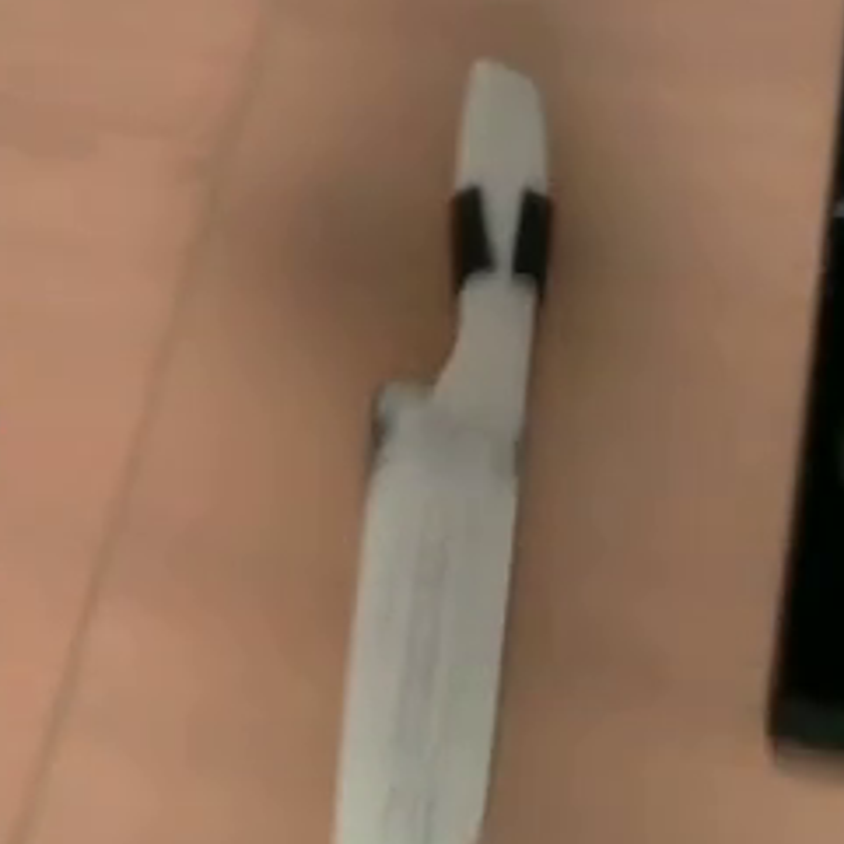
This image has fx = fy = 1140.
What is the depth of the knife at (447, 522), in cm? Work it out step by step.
Real size ≈ 4.0 cm
Edge pixels: (371, 514), (513, 530)
Size in the image = √((513 - 371)² + (530 - 514)²) = 143 px
Distance = focal length × real size / size in the image = 1140 × 4.0 / 143 = 31.9 cm
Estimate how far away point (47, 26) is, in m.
0.40
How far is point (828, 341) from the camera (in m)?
0.34
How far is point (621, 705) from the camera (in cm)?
31.5
